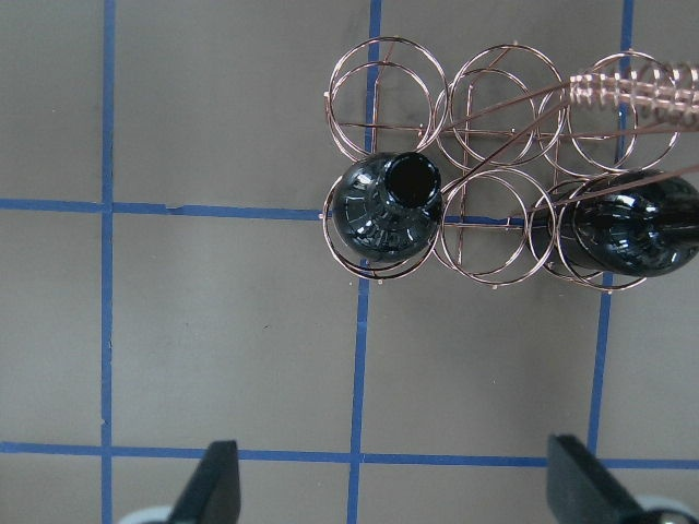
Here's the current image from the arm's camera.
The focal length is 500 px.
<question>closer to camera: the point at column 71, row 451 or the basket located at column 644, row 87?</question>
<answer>the basket located at column 644, row 87</answer>
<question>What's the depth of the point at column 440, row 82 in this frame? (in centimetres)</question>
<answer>47.1 centimetres</answer>
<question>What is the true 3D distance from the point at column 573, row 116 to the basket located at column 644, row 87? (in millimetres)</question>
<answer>346 millimetres</answer>
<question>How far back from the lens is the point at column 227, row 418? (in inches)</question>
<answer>19.5 inches</answer>
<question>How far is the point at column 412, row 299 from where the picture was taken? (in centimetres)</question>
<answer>48.9 centimetres</answer>
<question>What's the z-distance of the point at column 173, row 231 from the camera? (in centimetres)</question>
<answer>47.7 centimetres</answer>
